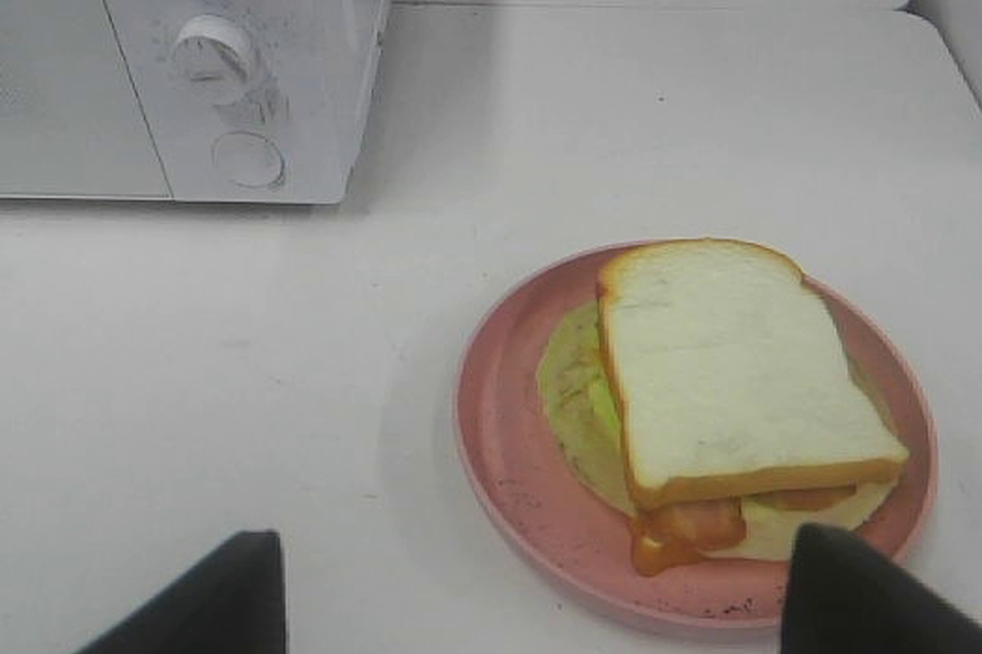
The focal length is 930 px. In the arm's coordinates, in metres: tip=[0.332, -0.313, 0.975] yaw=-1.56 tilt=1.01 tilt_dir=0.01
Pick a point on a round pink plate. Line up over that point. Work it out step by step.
Round pink plate: at (506, 436)
Where the gripper would land: below the picture
Error right in the picture ≈ -0.001 m
Error up in the picture ≈ 0.179 m
Picture right, in the arm's axes = (cos(yaw), sin(yaw)) = (cos(-1.56), sin(-1.56)) = (0.011, -1.000)
Picture up, in the arm's axes = (-sin(yaw), cos(yaw)) = (1.000, 0.011)
Move = error right · picture right + error up · picture up = -0.001 · (0.011, -1.000) + 0.179 · (1.000, 0.011) = (0.179, 0.003) m
Goal = tip + move = (0.332, -0.313) + (0.179, 0.003) = (0.511, -0.310) m
Length of the move = √(0.179² + 0.003²) = 0.179 m
Already lined up (within 0.02 m)? 0.179 ≥ 0.02, so no
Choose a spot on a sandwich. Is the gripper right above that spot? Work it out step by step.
Sandwich: at (738, 378)
Where the gripper would land: below the picture
Error right in the picture ≈ 0.096 m
Error up in the picture ≈ 0.181 m
Picture right, in the arm's axes = (cos(yaw), sin(yaw)) = (cos(-1.56), sin(-1.56)) = (0.011, -1.000)
Picture up, in the arm's axes = (-sin(yaw), cos(yaw)) = (1.000, 0.011)
Move = error right · picture right + error up · picture up = 0.096 · (0.011, -1.000) + 0.181 · (1.000, 0.011) = (0.182, -0.094) m
Goal = tip + move = (0.332, -0.313) + (0.182, -0.094) = (0.514, -0.407) m
Length of the move = √(0.182² + (-0.094)²) = 0.205 m
Lined up (within 0.02 m)? 0.205 ≥ 0.02, so no
